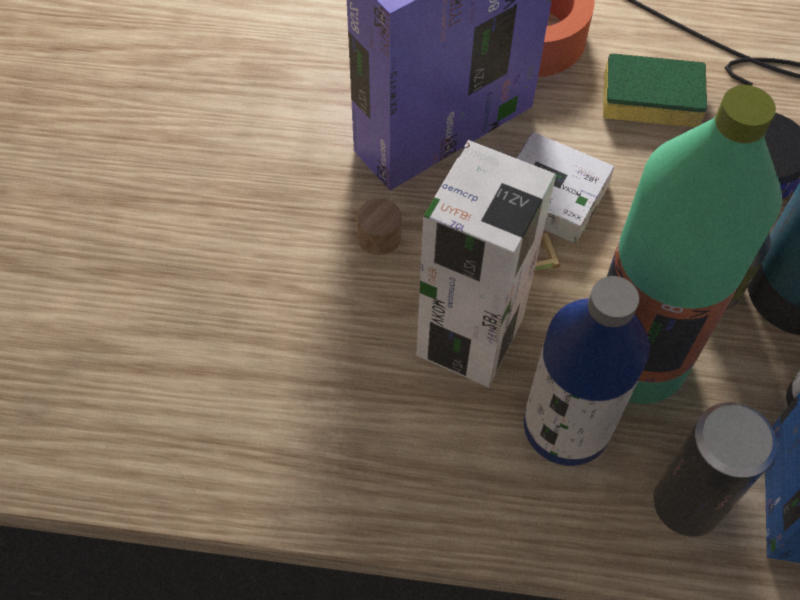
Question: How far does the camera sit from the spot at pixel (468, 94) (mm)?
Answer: About 898 mm.

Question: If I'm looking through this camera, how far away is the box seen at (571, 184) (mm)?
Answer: It's 907 mm away.

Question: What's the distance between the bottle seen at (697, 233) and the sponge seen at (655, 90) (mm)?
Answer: I'd say 372 mm.

